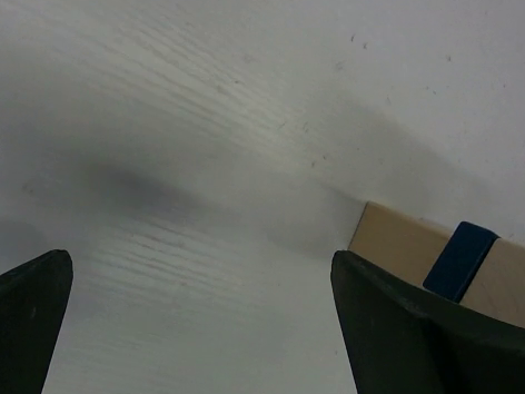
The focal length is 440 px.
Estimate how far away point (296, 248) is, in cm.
22.5
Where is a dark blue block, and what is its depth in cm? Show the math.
Pixel: (456, 266)
Opposite edges: (443, 250), (476, 270)
Span in pixels = √((476 - 443)² + (270 - 250)²) = 39 px
Real span ≈ 1.5 cm
Distance from the camera = focal length × real span / span in pixels = 440 × 1.5 / 39 = 16.9 cm
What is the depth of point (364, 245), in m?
0.229
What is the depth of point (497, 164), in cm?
26.0
